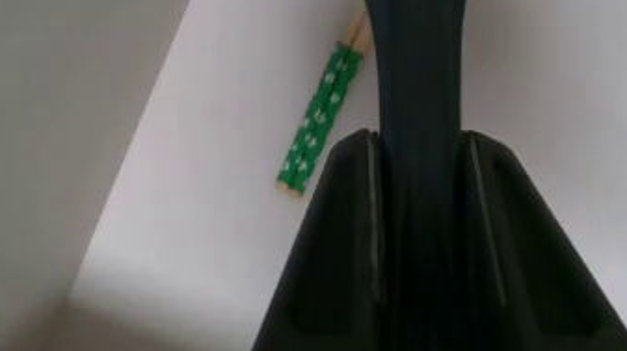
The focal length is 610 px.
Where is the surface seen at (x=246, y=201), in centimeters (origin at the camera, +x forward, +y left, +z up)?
(29.3, 3.1, -1.2)

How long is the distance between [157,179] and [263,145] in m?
0.053

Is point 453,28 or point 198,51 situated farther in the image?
point 198,51

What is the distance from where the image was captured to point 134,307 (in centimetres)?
29.9

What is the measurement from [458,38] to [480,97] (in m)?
0.159

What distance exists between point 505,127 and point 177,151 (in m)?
0.156

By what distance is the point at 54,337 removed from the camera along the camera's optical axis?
30.2 centimetres

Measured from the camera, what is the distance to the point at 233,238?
0.963 ft

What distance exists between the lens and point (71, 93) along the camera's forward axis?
0.764 ft

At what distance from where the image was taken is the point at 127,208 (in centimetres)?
30.0

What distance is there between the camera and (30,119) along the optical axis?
0.711ft

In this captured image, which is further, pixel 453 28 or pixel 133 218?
pixel 133 218

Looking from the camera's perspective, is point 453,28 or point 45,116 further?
point 45,116

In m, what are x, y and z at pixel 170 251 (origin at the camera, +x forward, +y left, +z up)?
(0.297, 0.067, -0.036)

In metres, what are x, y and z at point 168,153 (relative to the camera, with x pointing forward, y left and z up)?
(0.297, 0.068, 0.011)

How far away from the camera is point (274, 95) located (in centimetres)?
29.1

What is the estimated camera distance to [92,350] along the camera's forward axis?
0.300m

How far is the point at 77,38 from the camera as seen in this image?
0.222m

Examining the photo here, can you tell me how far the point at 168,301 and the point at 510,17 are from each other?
214 millimetres

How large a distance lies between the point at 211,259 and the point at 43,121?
0.103m

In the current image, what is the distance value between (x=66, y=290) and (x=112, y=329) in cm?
2.8
